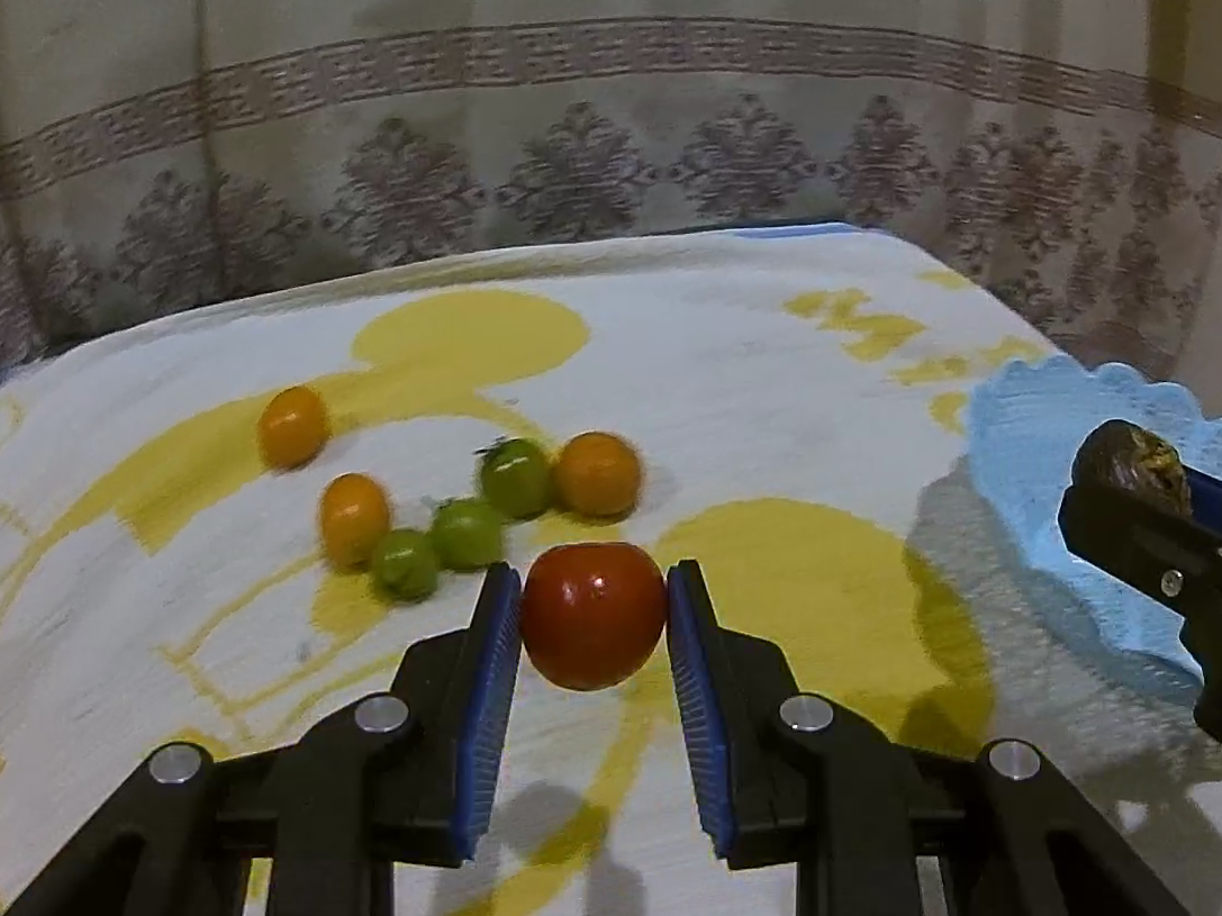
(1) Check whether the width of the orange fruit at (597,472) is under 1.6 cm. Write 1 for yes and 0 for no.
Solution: 0
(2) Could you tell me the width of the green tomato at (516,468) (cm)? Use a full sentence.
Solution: For the green tomato at (516,468), the width is 3.2 cm.
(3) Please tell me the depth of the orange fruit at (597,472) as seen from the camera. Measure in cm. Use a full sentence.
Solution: Along the camera's viewing axis, the orange fruit at (597,472) is 29.7 cm out.
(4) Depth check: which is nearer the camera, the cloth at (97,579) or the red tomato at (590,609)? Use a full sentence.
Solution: For the cloth at (97,579) versus the red tomato at (590,609), closer to the camera is the red tomato.
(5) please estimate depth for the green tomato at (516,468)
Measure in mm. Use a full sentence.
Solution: The camera sees the green tomato at (516,468) at a depth of 299 mm.
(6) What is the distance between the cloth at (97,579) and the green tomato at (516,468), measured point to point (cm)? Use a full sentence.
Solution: The actual distance between the cloth at (97,579) and the green tomato at (516,468) is close to 21.3 cm.
